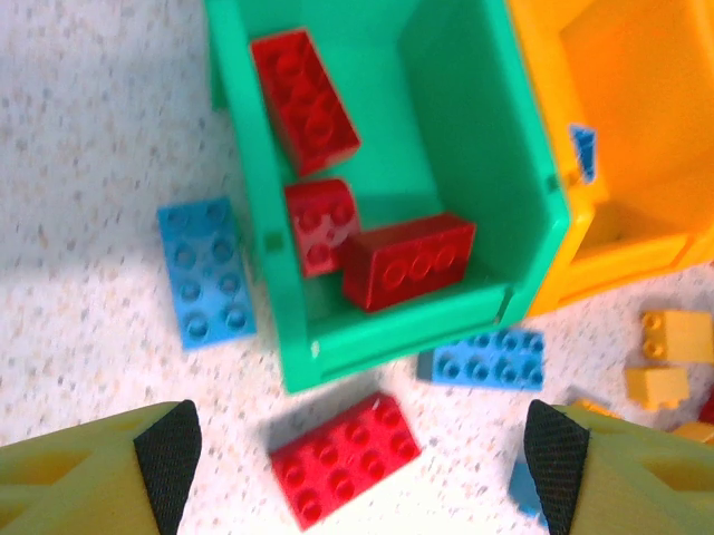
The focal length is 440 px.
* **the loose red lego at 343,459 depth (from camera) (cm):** 19
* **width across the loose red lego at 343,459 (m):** 0.03
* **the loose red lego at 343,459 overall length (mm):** 63
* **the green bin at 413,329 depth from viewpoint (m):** 0.19
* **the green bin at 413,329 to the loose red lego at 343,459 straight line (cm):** 7
